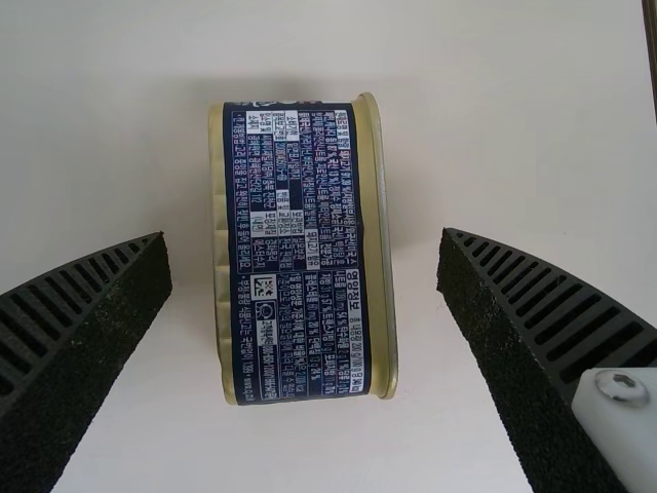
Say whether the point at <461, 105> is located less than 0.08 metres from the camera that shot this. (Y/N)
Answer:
N
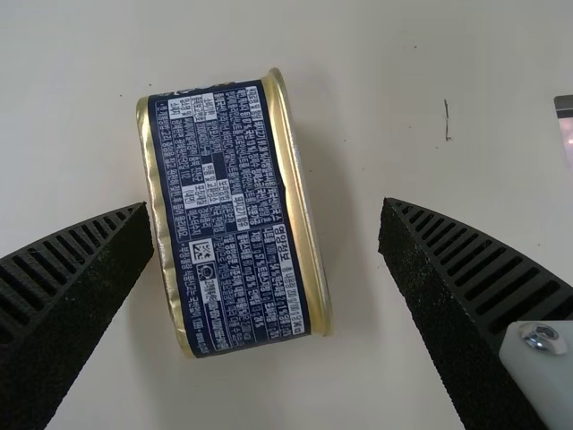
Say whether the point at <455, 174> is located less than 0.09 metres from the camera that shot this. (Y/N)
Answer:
N
